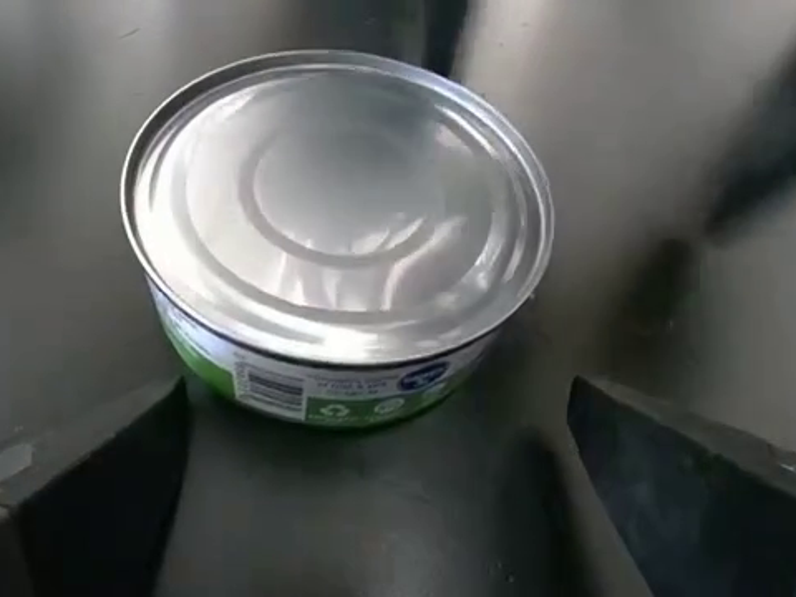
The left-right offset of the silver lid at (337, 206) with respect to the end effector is 0.009 metres to the left.
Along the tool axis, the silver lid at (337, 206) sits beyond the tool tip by 0.005 metres.
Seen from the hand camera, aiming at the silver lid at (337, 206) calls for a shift up.
